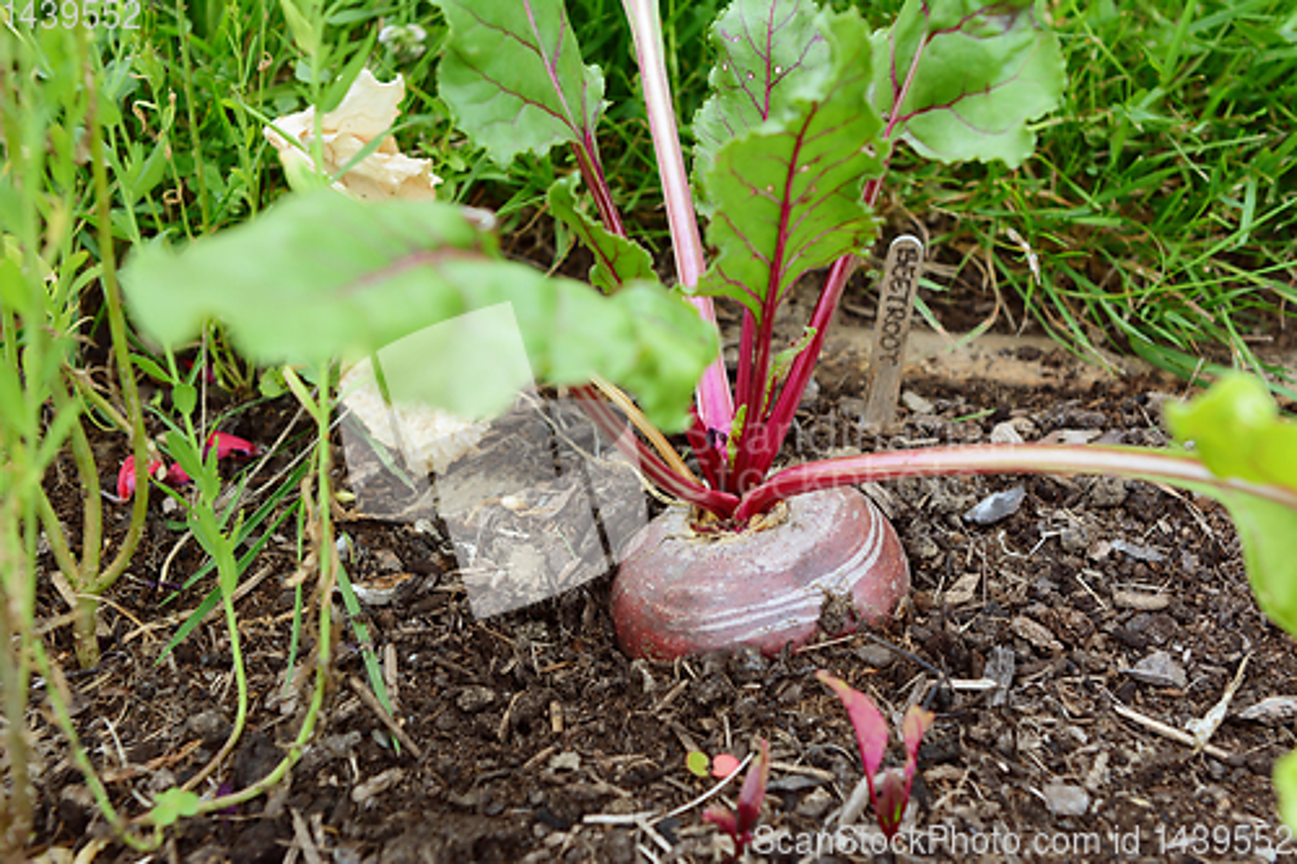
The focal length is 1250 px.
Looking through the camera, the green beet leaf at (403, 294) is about 24.8 cm away.
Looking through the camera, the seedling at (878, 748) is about 31.1 cm away.
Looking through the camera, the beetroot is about 36.5 cm away.
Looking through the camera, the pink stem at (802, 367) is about 39.2 cm away.
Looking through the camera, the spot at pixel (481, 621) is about 39.2 cm away.
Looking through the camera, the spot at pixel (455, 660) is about 37.7 cm away.
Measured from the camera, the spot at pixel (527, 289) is 25.4 cm away.
